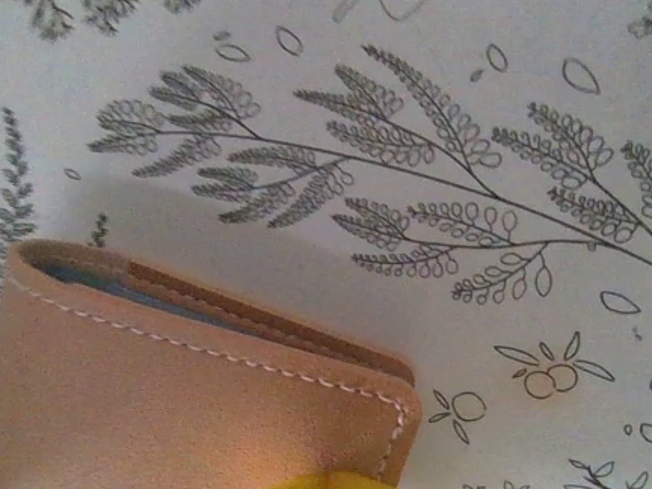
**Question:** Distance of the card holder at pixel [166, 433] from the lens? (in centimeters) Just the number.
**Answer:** 9.3

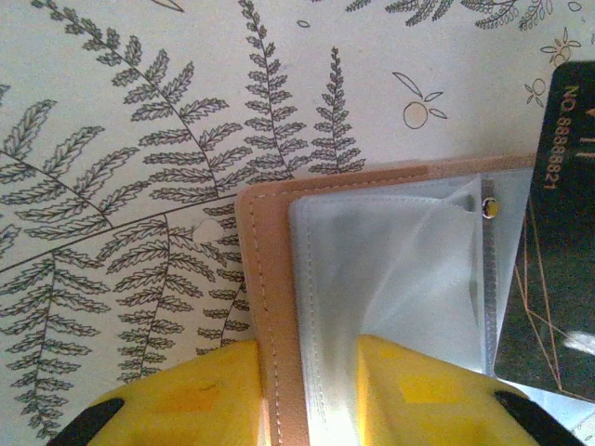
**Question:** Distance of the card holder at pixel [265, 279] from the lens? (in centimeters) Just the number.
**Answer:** 9.0

